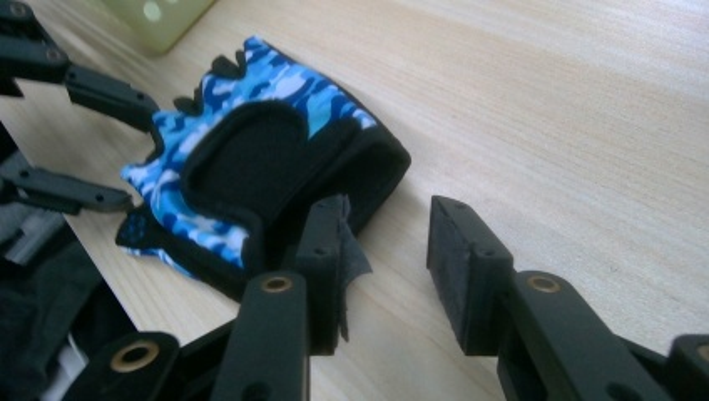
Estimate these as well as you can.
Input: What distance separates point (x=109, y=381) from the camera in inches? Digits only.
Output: 1.9
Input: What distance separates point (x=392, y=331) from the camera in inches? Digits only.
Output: 4.9
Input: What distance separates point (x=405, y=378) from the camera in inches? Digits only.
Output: 4.6
